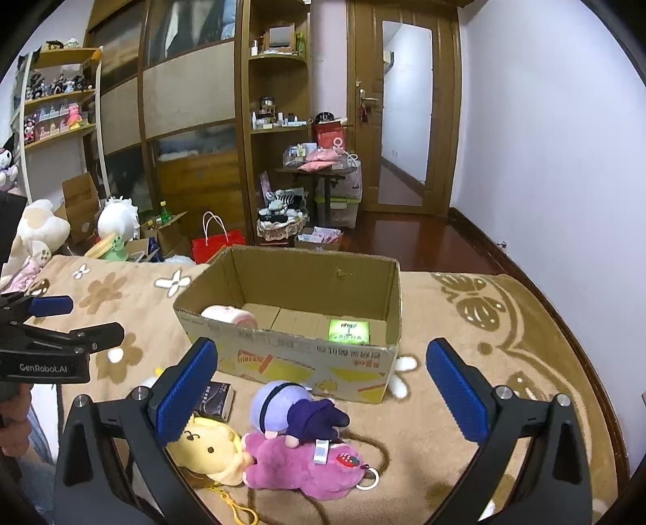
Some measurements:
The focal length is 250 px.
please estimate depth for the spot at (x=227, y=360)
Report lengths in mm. Depth: 268 mm.
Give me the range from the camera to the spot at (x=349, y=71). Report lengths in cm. Approximately 138.4 cm.
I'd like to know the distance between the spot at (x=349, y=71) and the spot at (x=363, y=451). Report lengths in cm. Looks like 200.2 cm.
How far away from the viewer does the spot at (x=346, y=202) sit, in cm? Somewhere near 154.2 cm.
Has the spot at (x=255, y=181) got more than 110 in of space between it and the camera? no
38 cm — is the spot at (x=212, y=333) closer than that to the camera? yes
